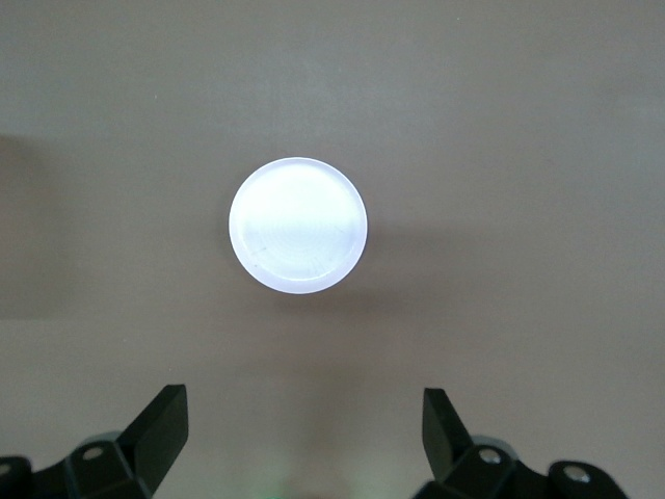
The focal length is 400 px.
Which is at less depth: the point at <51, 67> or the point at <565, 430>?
The point at <51, 67>.
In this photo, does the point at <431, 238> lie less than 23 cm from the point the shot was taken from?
No.
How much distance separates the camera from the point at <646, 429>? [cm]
62.9 cm.
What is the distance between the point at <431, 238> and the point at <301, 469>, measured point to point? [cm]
42.3 cm.
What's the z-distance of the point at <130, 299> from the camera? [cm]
57.8 cm.
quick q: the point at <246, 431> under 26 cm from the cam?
No.
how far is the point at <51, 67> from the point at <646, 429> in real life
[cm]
100.4 cm.
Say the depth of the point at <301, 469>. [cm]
64.4 cm.
